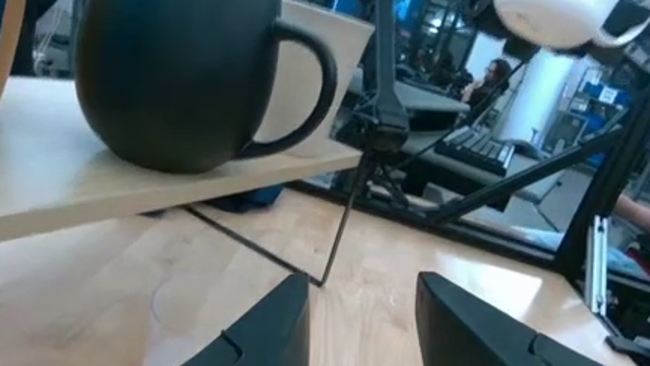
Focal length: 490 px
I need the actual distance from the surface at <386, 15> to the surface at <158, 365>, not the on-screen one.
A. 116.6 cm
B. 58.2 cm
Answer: B
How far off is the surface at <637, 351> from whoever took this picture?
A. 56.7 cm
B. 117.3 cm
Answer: A
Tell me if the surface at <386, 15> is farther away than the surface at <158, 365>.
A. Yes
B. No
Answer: A
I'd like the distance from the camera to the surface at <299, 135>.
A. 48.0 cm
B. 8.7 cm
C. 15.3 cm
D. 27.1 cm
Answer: D
